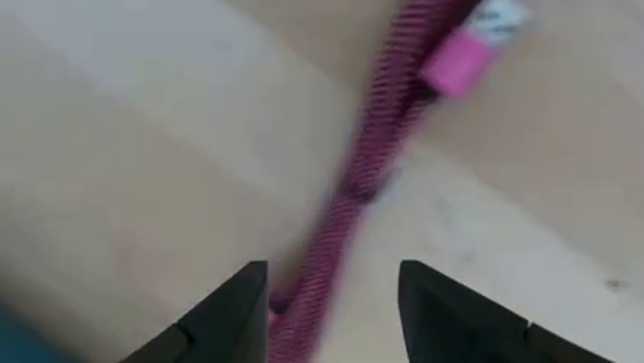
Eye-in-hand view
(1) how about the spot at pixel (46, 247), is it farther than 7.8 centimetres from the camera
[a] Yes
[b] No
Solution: [a] Yes
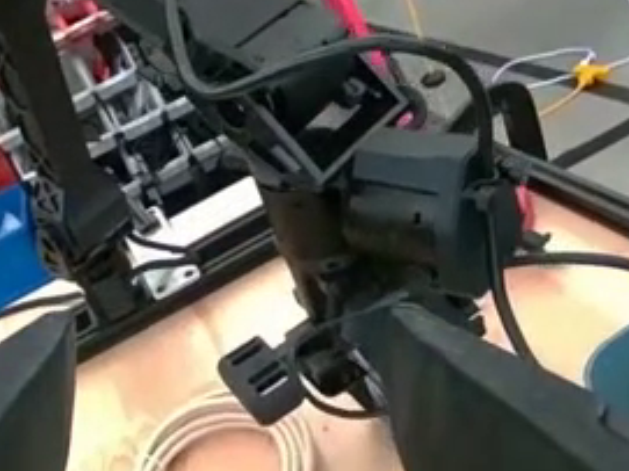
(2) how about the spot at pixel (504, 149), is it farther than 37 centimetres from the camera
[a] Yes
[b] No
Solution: [a] Yes
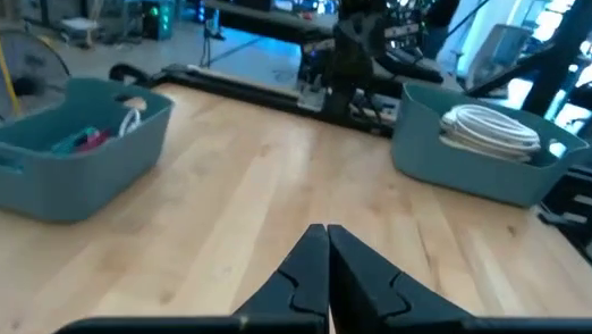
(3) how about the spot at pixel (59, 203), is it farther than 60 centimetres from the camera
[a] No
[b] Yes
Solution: [a] No
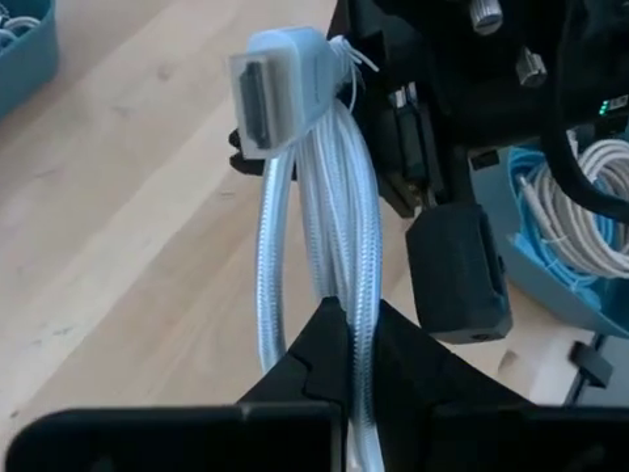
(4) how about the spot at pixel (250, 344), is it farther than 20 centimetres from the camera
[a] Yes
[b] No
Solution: [a] Yes
